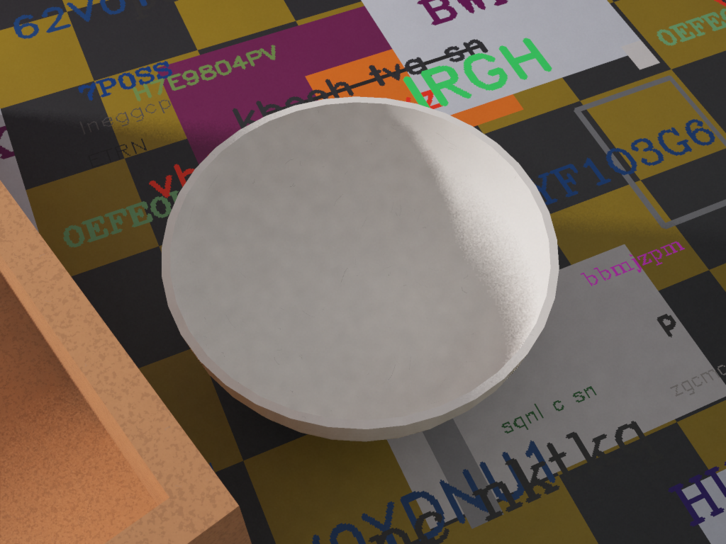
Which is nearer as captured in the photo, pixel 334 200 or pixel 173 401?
pixel 173 401

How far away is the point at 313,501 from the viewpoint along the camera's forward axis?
1.095 ft

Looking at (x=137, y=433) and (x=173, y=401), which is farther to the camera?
(x=173, y=401)

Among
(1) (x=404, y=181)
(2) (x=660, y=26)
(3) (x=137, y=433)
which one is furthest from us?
(2) (x=660, y=26)

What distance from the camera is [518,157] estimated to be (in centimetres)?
42.2

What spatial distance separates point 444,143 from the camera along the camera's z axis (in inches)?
14.29

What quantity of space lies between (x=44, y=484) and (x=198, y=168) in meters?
0.13

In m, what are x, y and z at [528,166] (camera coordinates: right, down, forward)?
(0.077, -0.049, 0.419)

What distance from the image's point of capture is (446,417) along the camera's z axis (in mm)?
295

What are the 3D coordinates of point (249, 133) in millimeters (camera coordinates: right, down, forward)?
(-44, -54, 350)

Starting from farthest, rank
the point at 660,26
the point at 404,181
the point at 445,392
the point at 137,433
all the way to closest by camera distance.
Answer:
the point at 660,26, the point at 404,181, the point at 445,392, the point at 137,433

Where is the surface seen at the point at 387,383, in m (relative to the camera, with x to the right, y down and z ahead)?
(0.010, 0.044, 0.354)

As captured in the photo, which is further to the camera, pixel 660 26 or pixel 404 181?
pixel 660 26

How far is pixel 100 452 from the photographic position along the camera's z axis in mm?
340

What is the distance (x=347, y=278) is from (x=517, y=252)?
0.07 metres

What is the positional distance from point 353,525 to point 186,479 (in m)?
0.13

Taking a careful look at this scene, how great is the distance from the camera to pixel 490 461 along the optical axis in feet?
1.12

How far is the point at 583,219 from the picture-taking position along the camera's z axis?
15.87 inches

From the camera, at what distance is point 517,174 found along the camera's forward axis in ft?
1.12

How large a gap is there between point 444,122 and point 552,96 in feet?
0.36

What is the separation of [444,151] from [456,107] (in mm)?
80

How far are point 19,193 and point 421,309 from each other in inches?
7.43

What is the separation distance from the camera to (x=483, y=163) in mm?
356
